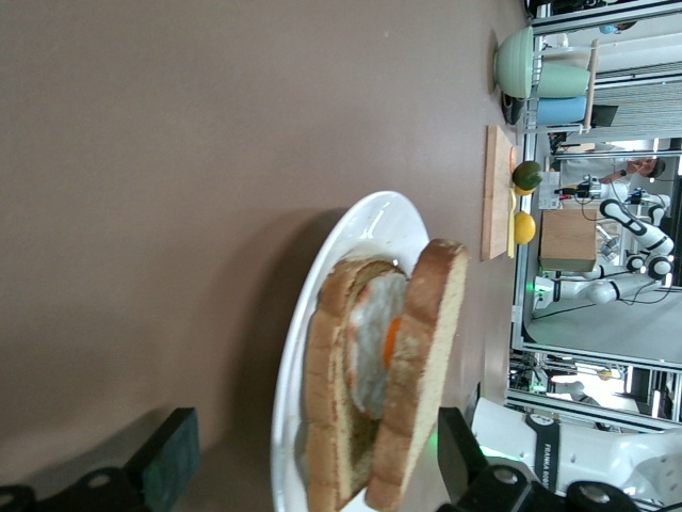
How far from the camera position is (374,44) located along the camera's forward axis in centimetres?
29.2

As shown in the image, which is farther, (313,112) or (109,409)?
(313,112)

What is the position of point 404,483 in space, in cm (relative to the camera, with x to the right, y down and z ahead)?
(3.3, 12.2, 22.4)

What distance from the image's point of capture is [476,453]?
117 millimetres

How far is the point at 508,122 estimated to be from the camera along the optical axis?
0.92 m

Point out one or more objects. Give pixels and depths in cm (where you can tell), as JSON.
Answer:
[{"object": "plate", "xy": [362, 218]}, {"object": "fried egg", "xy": [373, 341], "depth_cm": 23.8}]

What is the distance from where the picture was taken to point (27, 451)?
113 mm

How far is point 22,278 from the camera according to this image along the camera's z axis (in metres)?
0.11

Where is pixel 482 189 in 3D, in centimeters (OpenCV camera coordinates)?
(23.6, -12.2, 70.5)

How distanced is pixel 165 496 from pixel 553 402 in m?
1.42

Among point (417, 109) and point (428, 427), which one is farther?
point (417, 109)

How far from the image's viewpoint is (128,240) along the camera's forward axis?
0.14 m

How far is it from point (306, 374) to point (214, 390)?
0.191 feet

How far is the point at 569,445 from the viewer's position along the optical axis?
664mm

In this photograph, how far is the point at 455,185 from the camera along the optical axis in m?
0.53

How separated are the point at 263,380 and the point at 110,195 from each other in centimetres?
11.5

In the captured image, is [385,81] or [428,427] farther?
[385,81]

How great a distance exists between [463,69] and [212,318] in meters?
0.49
